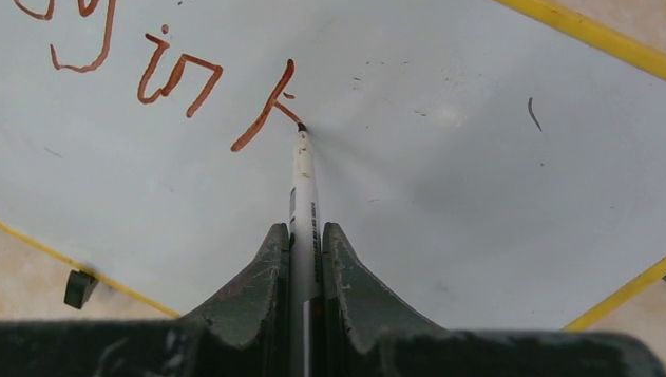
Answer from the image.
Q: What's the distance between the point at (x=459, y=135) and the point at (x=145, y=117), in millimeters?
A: roughly 141 mm
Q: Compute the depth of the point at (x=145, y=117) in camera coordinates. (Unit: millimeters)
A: roughly 209 mm
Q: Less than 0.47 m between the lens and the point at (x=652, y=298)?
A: yes
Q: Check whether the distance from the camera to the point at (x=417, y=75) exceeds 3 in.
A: yes
